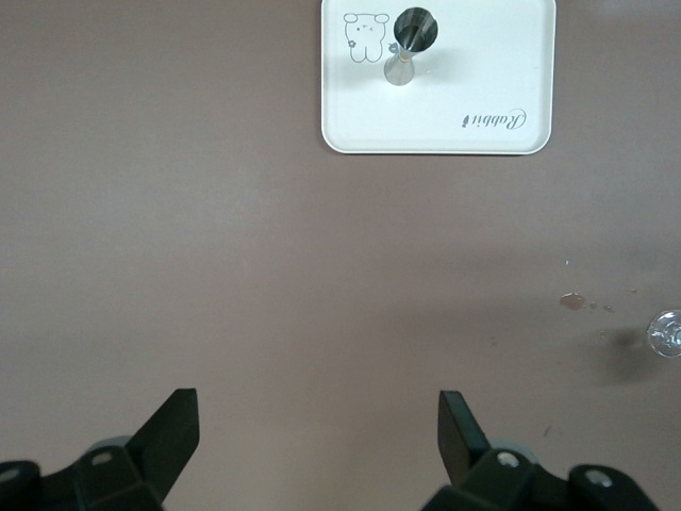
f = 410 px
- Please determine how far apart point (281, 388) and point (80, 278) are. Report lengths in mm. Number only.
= 319
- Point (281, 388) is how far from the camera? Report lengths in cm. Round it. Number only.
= 59
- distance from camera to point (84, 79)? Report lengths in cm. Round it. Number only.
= 54
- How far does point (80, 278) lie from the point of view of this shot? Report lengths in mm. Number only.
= 567
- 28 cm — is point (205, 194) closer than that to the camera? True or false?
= false
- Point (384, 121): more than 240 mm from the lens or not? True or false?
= true
